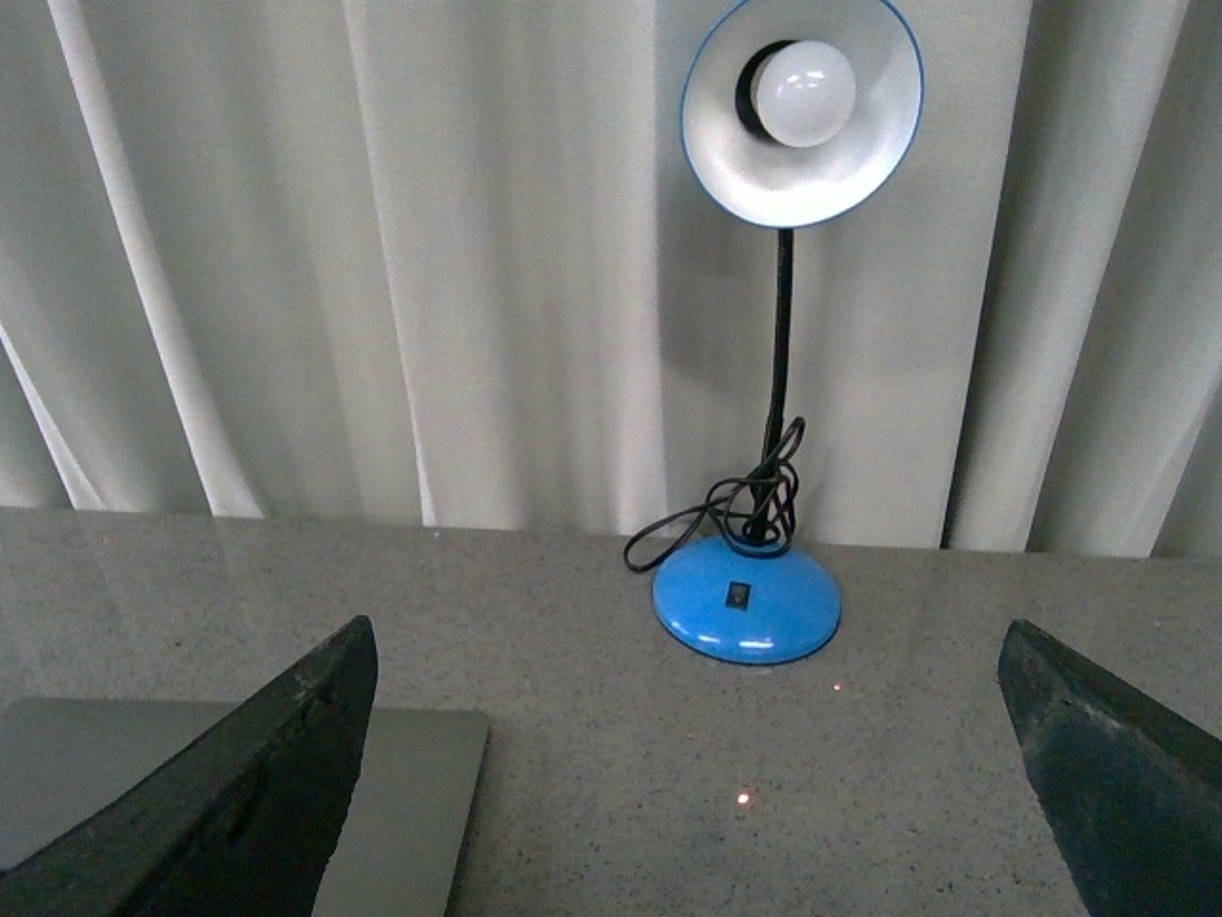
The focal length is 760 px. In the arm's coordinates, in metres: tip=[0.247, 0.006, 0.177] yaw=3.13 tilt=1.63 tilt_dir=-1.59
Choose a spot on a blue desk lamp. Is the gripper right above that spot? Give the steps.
Blue desk lamp: at (804, 90)
Where the gripper would land: below the picture
Offset right in the picture: about 0.083 m
Offset up in the picture: about 0.315 m
Picture right, in the arm's axes = (cos(yaw), sin(yaw)) = (cos(3.13), sin(3.13)) = (-1.000, 0.012)
Picture up, in the arm's axes = (-sin(yaw), cos(yaw)) = (-0.012, -1.000)
Move = offset right * picture right + offset up * picture up = 0.083 * (-1.000, 0.012) + 0.315 * (-0.012, -1.000) = (-0.087, -0.314) m
Goal = tip + move = (0.247, 0.006) + (-0.087, -0.314) = (0.160, -0.308) m
Length of the move = sqrt((-0.087)^2 + (-0.314)^2) = 0.326 m
Lined up (within 0.02 m)? 0.326 >= 0.02, so no
